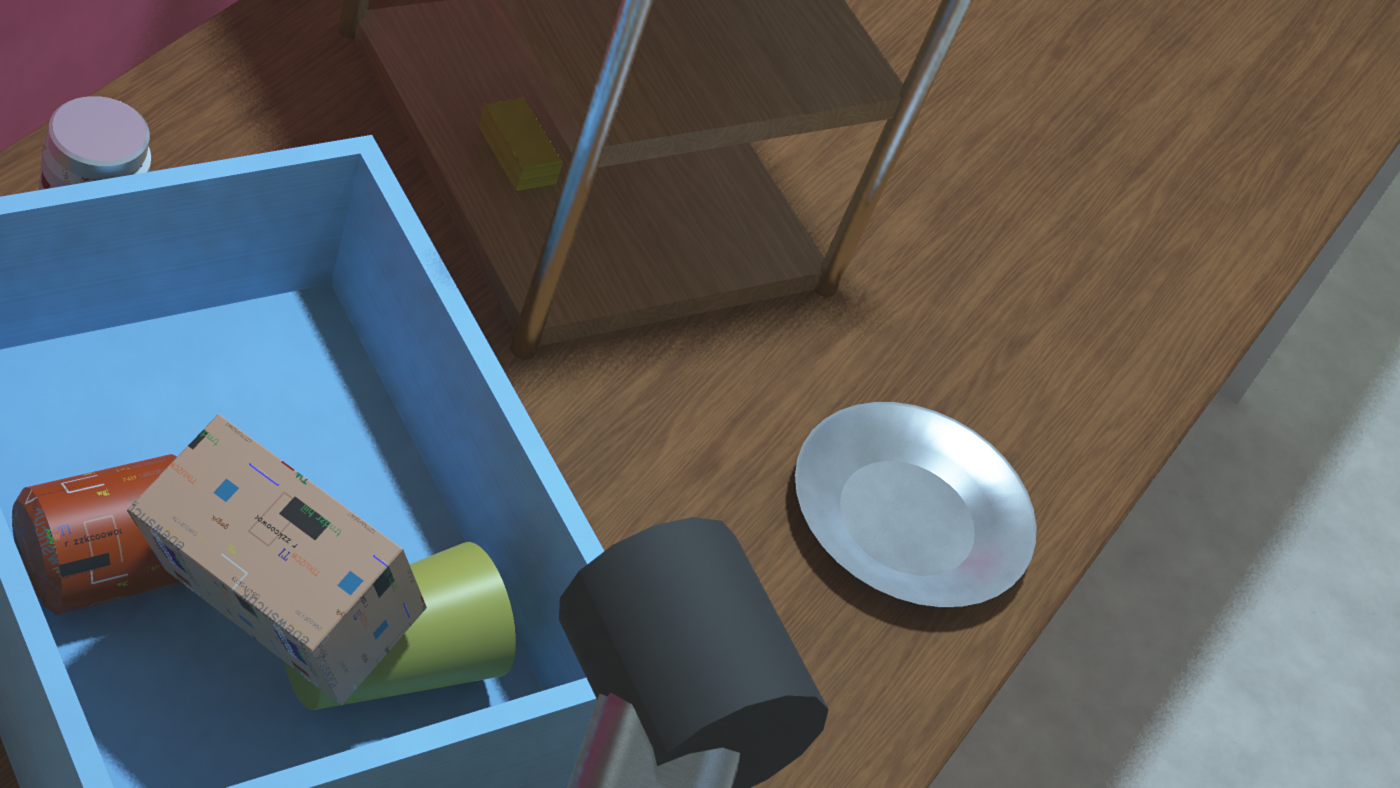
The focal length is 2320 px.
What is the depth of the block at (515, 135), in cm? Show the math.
Actual size ≈ 6.7 cm
Opposite edges: (495, 102), (545, 185)
Size in the image = √((545 - 495)² + (185 - 102)²) = 97 px
Depth = focal length × actual size / size in the image = 2320 × 6.7 / 97 = 160.2 cm
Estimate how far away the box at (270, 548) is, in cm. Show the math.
Actual size ≈ 14.7 cm
Opposite edges: (166, 468), (394, 644)
Size in the image = √((394 - 166)² + (644 - 468)²) = 288 px
Depth = focal length × actual size / size in the image = 2320 × 14.7 / 288 = 118.4 cm
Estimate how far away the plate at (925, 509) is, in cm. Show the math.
Actual size ≈ 15.8 cm
Opposite edges: (806, 440), (1025, 568)
Size in the image = √((1025 - 806)² + (568 - 440)²) = 254 px
Depth = focal length × actual size / size in the image = 2320 × 15.8 / 254 = 144.3 cm
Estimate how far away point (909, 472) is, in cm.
149.3
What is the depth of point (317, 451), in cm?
137.7
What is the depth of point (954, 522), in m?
1.48
